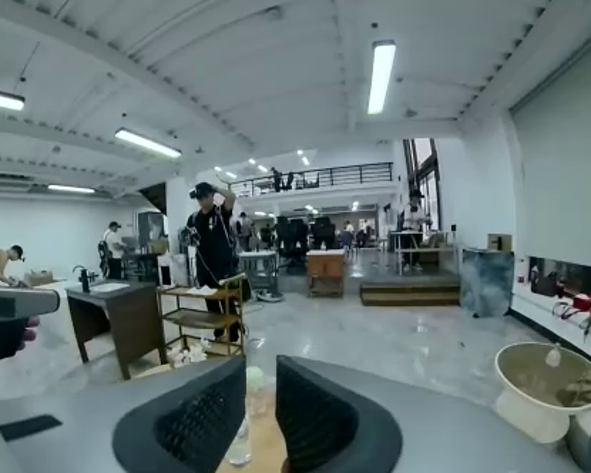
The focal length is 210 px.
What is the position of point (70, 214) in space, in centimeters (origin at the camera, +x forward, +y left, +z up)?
(369.6, 558.3, 69.4)

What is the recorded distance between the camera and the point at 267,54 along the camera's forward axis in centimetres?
179.3

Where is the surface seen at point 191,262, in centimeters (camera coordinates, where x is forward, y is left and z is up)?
(422.9, 221.4, -54.9)

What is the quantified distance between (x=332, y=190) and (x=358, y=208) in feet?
2.610

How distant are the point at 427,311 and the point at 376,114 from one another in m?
2.929

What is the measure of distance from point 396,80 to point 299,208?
343.8 cm

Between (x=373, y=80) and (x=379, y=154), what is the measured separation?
11.351 feet

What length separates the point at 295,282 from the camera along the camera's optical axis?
392.9 centimetres

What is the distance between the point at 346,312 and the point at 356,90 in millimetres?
2855

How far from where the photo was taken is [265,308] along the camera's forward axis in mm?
3085

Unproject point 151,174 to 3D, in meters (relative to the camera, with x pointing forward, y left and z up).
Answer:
(4.222, 3.251, 1.498)

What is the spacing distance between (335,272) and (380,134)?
2.396 m

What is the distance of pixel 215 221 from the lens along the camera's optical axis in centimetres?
176.7

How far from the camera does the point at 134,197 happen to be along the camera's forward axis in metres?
5.211

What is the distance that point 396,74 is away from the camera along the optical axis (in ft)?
7.090

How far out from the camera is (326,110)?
116.20 inches

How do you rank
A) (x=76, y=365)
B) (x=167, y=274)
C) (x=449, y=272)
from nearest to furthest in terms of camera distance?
1. (x=76, y=365)
2. (x=449, y=272)
3. (x=167, y=274)

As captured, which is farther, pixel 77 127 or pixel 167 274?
pixel 167 274

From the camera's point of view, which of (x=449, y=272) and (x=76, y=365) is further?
(x=449, y=272)

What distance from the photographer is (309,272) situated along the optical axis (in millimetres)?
3497

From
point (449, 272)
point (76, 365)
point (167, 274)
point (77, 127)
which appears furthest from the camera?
point (167, 274)

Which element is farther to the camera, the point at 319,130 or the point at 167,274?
the point at 167,274

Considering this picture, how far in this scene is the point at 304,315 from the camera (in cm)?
276.4
